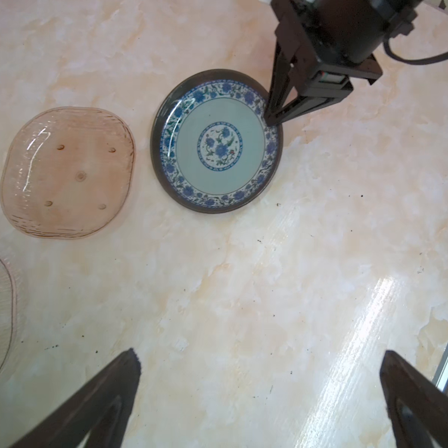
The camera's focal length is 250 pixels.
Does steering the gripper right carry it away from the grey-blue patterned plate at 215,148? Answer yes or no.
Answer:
Yes
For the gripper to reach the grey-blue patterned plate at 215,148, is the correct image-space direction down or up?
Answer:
Up
